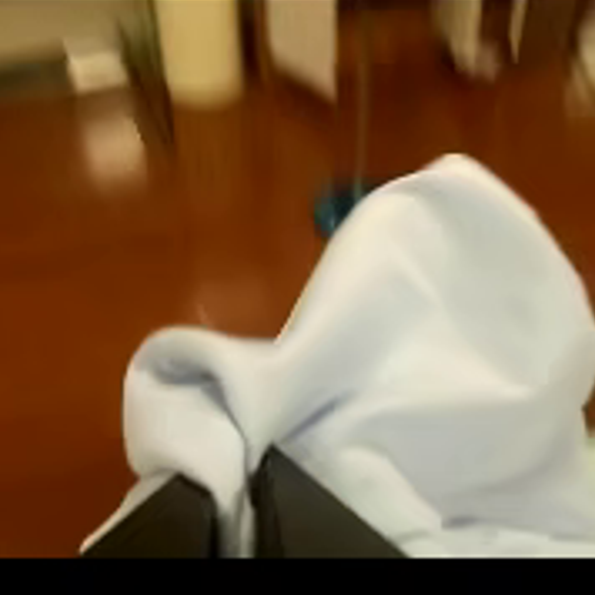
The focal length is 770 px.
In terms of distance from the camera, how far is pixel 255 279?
645 millimetres

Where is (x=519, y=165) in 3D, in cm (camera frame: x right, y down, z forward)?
(21.6, -12.9, 77.6)

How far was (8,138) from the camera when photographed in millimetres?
817

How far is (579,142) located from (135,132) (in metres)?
0.46

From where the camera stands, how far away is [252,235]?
690mm

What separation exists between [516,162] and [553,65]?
228mm

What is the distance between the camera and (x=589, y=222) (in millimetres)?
705

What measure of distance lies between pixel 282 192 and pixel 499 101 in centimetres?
29.3

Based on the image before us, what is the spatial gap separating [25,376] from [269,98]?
46.3 centimetres

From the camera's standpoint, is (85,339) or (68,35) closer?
(85,339)

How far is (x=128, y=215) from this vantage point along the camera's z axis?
0.71m

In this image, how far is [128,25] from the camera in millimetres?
865

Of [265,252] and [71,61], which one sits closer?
[265,252]

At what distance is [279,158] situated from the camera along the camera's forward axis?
787 millimetres

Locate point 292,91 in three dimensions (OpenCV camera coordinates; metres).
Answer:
(-0.006, -0.237, 0.893)

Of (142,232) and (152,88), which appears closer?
(142,232)

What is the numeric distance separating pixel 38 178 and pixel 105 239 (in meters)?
0.13

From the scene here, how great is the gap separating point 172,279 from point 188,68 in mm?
289

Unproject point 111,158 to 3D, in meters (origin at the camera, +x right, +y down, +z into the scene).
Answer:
(-0.193, -0.145, 0.788)

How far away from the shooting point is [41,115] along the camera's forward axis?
85.6cm

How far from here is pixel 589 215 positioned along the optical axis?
0.71 meters
